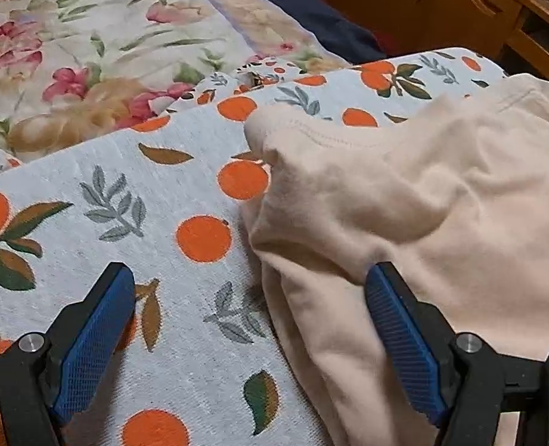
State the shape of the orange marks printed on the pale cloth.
The orange marks are round, like filled circles.

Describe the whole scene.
A plain, pale peach cloth lies bunched up on a light cloth printed with leaves and orange spots. Behind them is fabric with a pink flower pattern, and a dark cloth and some brown wood show along the top. Two gripper fingers with blue pads reach in from the bottom.

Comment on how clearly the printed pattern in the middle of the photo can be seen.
The pattern is clear enough to make out the separate leaves and spots.

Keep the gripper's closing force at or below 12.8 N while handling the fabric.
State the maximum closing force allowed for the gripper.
The maximum closing force allowed is 12.8 N.

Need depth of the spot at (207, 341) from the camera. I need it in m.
around 0.113 m

